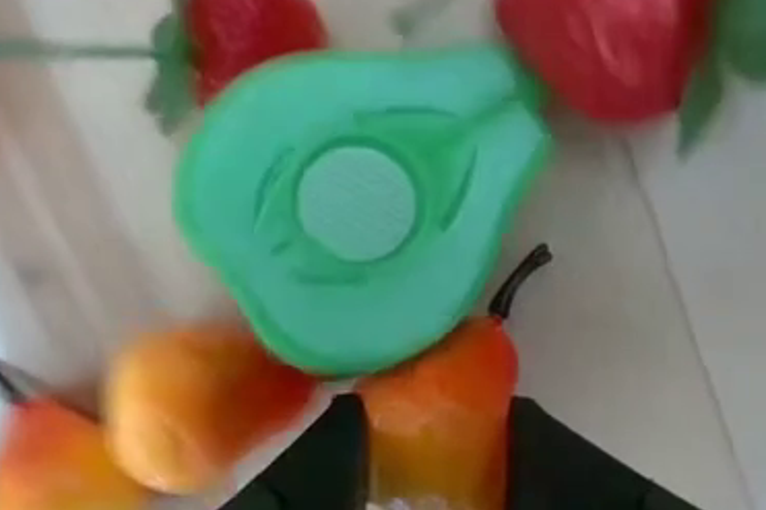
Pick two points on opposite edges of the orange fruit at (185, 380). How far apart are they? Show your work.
Actual size ≈ 2.7 cm
Endpoints: (148, 332), (244, 456)
Size in the image = √((244 - 148)² + (456 - 332)²) = 157 px
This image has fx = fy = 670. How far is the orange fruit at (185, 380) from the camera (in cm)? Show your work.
Distance = focal length × actual size / size in the image = 670 × 2.7 / 157 = 11.5 cm
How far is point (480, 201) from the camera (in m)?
0.10
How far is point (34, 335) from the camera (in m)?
0.14
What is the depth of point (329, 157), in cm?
9.0
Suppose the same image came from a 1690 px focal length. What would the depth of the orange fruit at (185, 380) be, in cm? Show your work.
Distance = focal length × actual size / size in the image = 1690 × 2.7 / 157 = 29.1 cm
